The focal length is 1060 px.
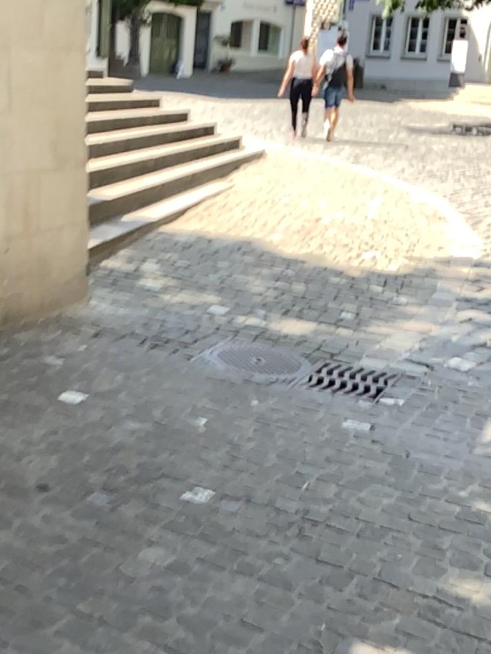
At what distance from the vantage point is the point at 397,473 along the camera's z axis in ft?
12.4

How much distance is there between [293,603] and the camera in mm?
2792

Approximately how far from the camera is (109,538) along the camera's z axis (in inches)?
119

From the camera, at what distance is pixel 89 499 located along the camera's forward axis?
3.27 metres

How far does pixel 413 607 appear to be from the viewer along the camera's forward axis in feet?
9.30

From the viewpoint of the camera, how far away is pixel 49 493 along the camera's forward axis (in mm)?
3271

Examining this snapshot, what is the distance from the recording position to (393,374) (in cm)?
497

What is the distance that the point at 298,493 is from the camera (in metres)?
3.52
